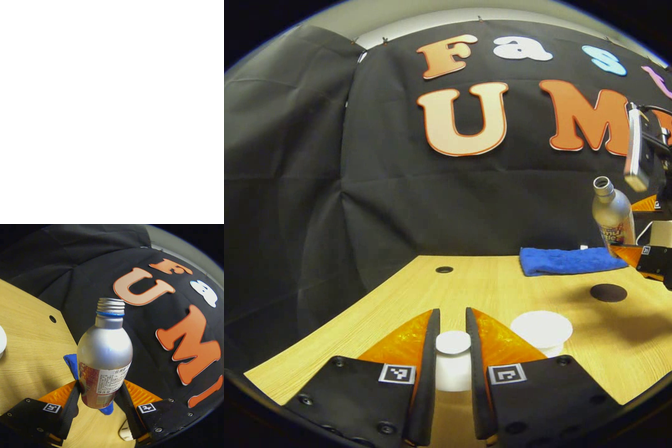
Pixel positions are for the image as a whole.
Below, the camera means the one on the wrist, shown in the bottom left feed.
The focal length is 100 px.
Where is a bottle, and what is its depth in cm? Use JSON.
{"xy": [104, 354], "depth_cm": 8.1}
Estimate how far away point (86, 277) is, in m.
0.458
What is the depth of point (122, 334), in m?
0.089
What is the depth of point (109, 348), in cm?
8.1
